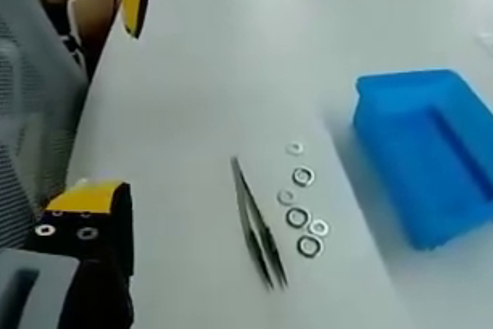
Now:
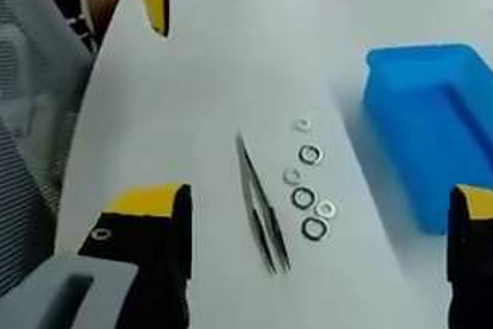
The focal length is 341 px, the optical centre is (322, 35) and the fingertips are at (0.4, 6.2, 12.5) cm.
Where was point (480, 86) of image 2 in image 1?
[465, 109]
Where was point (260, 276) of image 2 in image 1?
[257, 292]
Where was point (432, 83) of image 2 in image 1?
[419, 107]
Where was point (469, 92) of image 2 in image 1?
[455, 116]
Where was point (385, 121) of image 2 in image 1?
[375, 144]
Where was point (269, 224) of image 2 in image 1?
[265, 243]
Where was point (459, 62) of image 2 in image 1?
[445, 86]
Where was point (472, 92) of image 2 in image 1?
[458, 116]
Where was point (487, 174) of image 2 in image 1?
[474, 193]
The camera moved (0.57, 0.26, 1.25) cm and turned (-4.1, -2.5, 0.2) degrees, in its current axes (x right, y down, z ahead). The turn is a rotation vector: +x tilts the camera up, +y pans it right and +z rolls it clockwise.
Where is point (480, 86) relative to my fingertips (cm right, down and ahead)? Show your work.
Match in image 1: (465, 109)
Lens distortion: too large to triangulate
Depth by eye: about 31.2 cm
Right of the camera: about 15.9 cm
Down from the camera: about 5.0 cm
Offset = (right, down, depth) - fingertips = (15.9, 5.0, 31.2) - (0.4, 6.2, 12.5) = (15.5, -1.2, 18.7) cm
Would the fingertips close on that exact spot? no
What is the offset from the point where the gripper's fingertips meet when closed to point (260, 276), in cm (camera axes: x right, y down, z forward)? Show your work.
Match in image 1: (257, 292)
Lens distortion: too large to triangulate
Depth by eye: about 17.7 cm
Right of the camera: about -4.0 cm
Down from the camera: about 15.5 cm
Offset = (right, down, depth) - fingertips = (-4.0, 15.5, 17.7) - (0.4, 6.2, 12.5) = (-4.4, 9.3, 5.2) cm
Would the fingertips close on that exact spot? no
